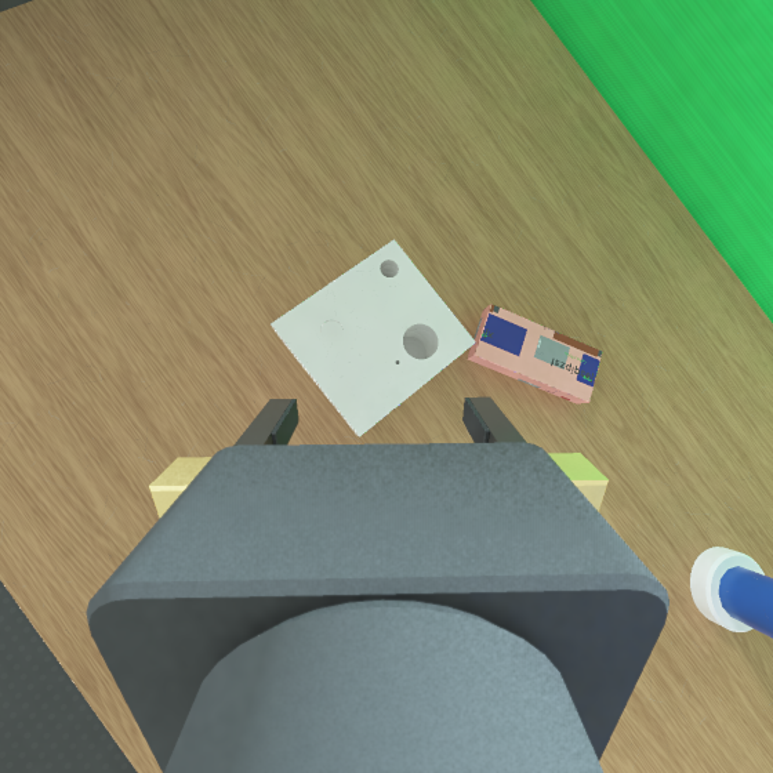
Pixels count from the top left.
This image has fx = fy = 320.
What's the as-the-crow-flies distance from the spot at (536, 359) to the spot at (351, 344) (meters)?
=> 0.219 m.
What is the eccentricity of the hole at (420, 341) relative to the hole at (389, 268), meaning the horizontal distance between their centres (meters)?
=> 0.082 m.
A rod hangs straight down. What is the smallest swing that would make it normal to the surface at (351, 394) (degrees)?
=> 0°.
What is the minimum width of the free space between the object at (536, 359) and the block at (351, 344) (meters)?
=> 0.013 m.
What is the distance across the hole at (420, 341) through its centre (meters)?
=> 0.037 m.
